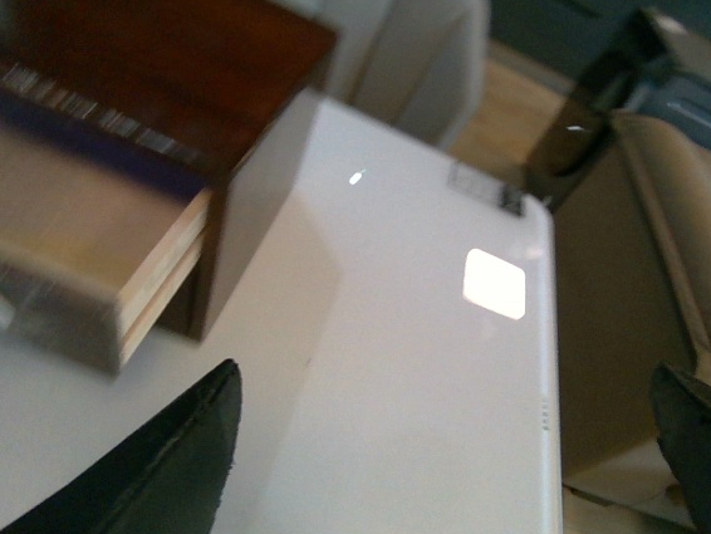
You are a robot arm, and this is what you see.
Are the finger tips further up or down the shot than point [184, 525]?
up
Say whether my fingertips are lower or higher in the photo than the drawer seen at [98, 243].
lower
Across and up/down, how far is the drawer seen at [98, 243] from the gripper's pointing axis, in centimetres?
left 21.1 / down 8.3
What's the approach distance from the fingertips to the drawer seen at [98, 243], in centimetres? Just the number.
21.7
